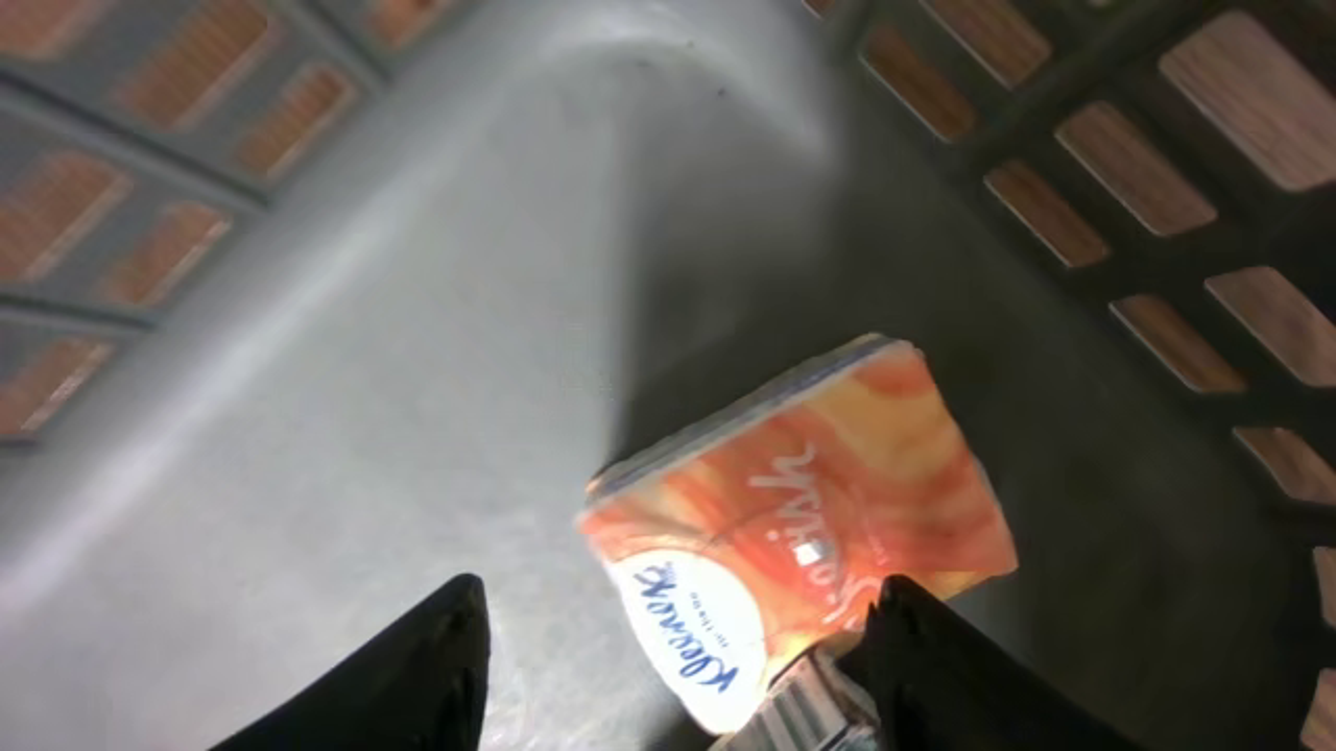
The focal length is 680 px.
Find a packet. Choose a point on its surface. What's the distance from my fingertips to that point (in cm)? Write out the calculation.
Where the fingertips would meet: at (666, 616), depth ≈ 9.5 cm
Packet: at (815, 493), depth ≈ 12.5 cm
Forward = object depth - fingertip depth = 12.5 - 9.5 = 3.0 cm
Right of the fingertips ≈ 2.7 cm
Down from the fingertips ≈ -1.2 cm
Straight-line distance = √(forward² + right² + down²) = √(3.0² + 2.7² + (-1.2)²) = 4.2 cm
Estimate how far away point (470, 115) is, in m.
0.152
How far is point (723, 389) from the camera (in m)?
0.153
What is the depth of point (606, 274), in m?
0.153
